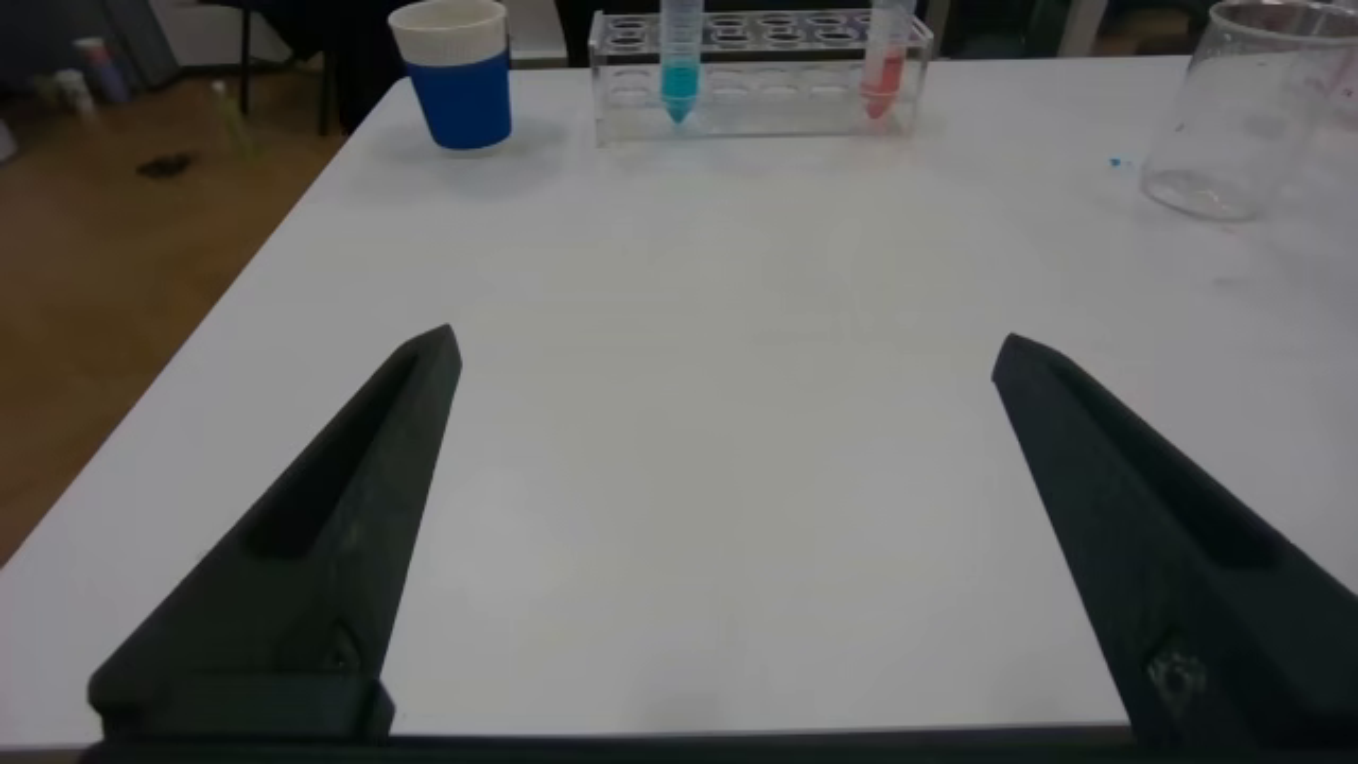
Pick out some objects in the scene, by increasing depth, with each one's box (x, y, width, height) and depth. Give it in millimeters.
- clear plastic beaker: [1142, 0, 216, 221], 364 mm
- blue and white cup: [388, 0, 123, 151], 444 mm
- tube with blue liquid: [660, 0, 44, 125], 479 mm
- tube with red liquid: [859, 0, 58, 119], 488 mm
- clear plastic tube rack: [590, 11, 344, 133], 529 mm
- plastic bottle: [210, 81, 47, 78], 2080 mm
- plastic bottle: [53, 70, 42, 49], 2448 mm
- plastic bottle: [74, 36, 55, 68], 2503 mm

